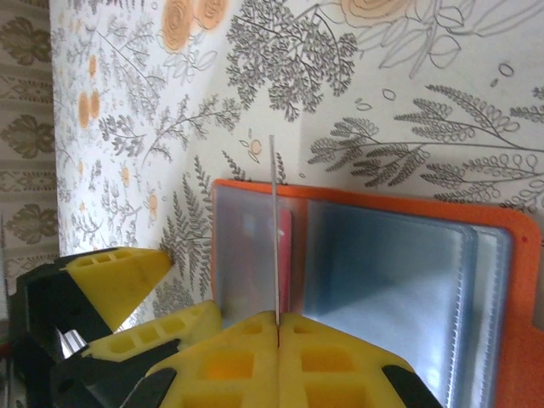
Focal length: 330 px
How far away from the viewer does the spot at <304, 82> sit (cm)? 14.3 centimetres or so.
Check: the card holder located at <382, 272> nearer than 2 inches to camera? No
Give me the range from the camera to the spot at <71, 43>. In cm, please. Roughly 38.5 centimetres from the viewpoint.
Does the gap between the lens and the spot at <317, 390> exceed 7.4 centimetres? No
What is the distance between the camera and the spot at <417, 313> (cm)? It's roughly 10.6 centimetres from the lens.
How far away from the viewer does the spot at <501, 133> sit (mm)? Depth: 93 millimetres.
